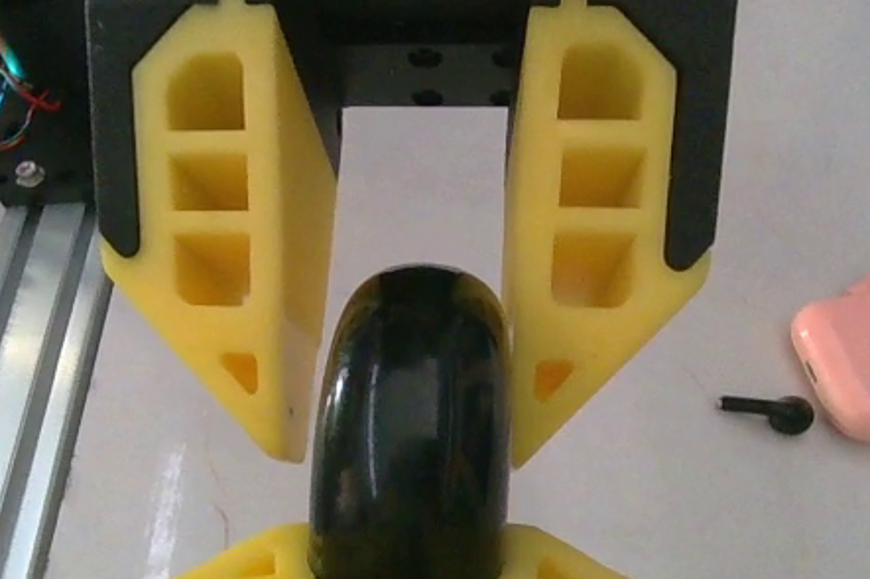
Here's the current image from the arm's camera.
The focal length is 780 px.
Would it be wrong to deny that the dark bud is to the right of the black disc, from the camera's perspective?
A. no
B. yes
B

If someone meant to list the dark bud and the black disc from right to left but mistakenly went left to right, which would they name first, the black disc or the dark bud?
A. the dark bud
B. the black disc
B

